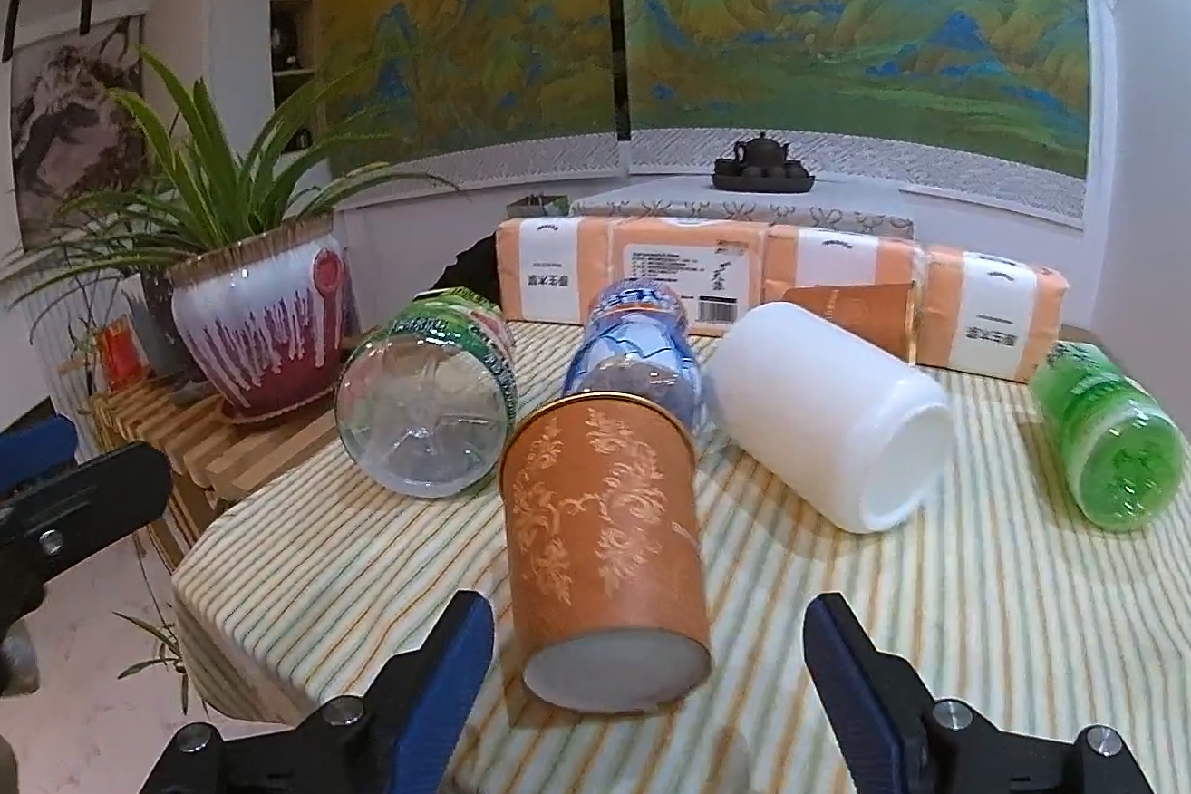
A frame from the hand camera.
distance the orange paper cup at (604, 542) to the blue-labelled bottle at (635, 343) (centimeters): 11.9
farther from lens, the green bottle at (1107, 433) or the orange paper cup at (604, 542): green bottle
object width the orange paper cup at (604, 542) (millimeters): 56
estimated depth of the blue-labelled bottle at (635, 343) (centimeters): 24.0
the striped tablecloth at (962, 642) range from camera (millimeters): 172
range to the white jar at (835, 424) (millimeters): 197
